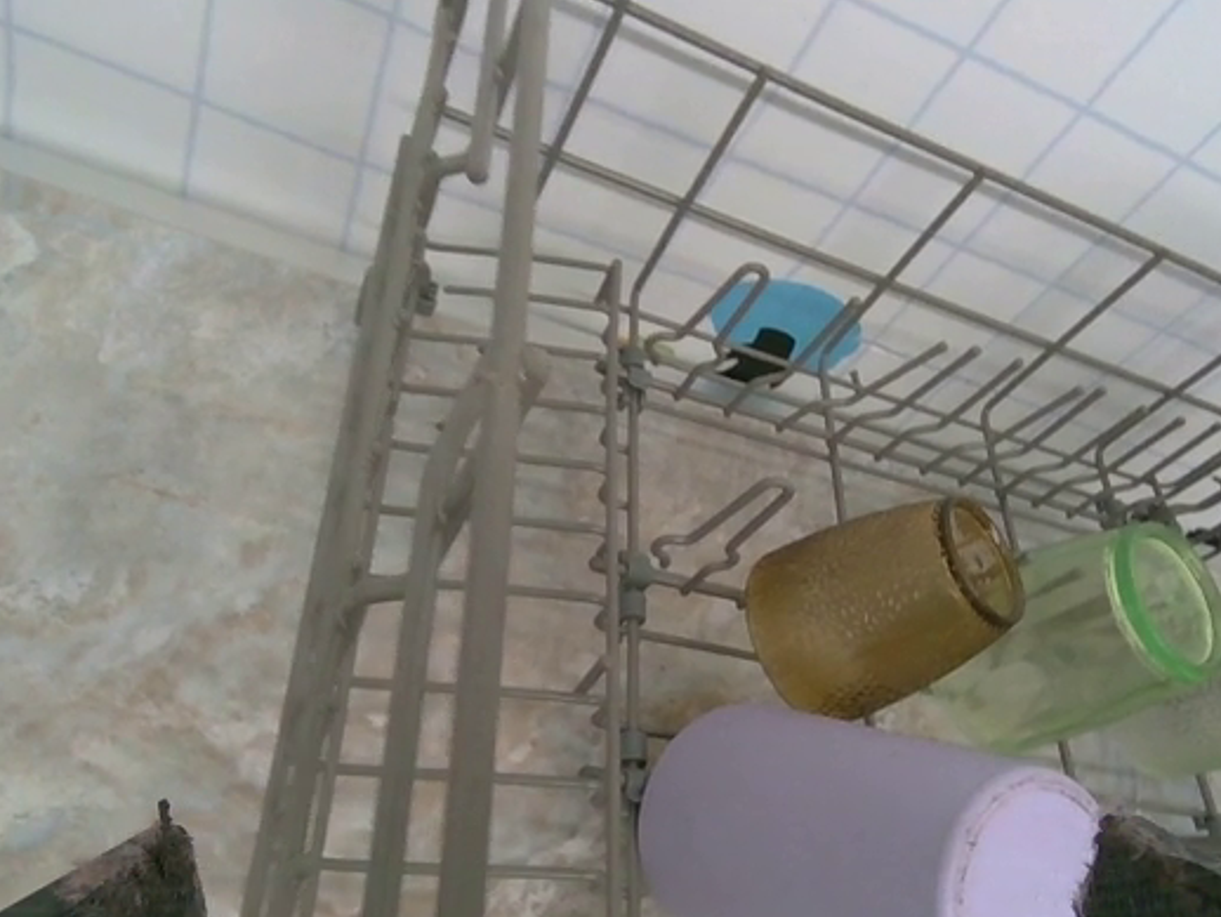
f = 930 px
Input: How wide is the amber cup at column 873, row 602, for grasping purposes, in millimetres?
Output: 66 mm
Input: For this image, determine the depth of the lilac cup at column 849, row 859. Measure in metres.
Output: 0.227 m
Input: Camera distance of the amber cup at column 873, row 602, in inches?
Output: 12.2 in
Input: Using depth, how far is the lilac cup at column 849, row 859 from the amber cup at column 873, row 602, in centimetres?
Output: 10.5 cm
